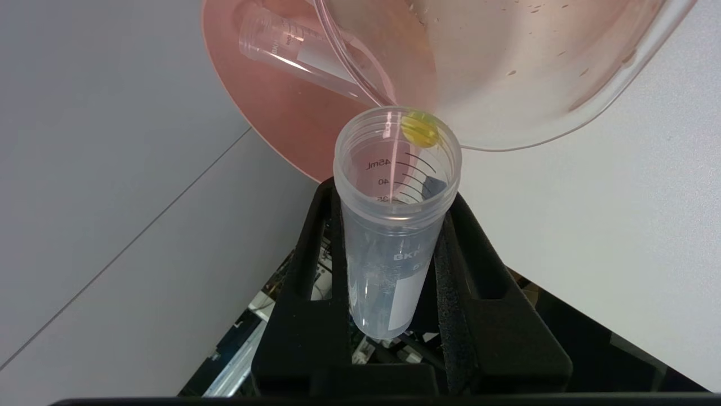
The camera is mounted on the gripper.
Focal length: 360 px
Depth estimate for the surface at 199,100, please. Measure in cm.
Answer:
33.2 centimeters.
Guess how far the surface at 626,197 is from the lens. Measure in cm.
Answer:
Depth: 22.1 centimeters.
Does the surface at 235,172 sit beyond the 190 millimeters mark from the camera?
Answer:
yes
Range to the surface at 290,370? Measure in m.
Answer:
It's about 0.065 meters away.
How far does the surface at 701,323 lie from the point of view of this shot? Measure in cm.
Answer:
That's 26.4 centimeters.
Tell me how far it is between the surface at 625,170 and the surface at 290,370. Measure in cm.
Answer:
22.4 centimeters
